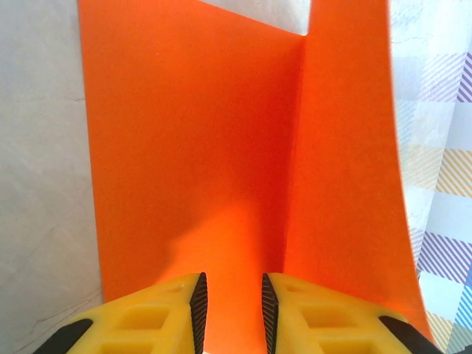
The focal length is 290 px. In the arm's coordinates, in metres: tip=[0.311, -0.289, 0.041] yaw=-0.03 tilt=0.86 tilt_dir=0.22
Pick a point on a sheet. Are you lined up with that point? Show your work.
Sheet: at (184, 147)
Going straight down, the gripper lands at: (192, 264)
Error right in the picture ≈ -0.001 m
Error up in the picture ≈ 0.043 m
Picture right, in the arm's axes = (cos(yaw), sin(yaw)) = (cos(-0.03), sin(-0.03)) = (1.000, -0.030)
Picture up, in the arm's axes = (-sin(yaw), cos(yaw)) = (0.030, 1.000)
Move = error right · picture right + error up · picture up = -0.001 · (1.000, -0.030) + 0.043 · (0.030, 1.000) = (0.000, 0.043) m
Goal = tip + move = (0.311, -0.289) + (0.000, 0.043) = (0.311, -0.246) m
Distance to move = √(0.000² + 0.043²) = 0.043 m
Lined up (within 0.02 m)? 0.043 ≥ 0.02, so no
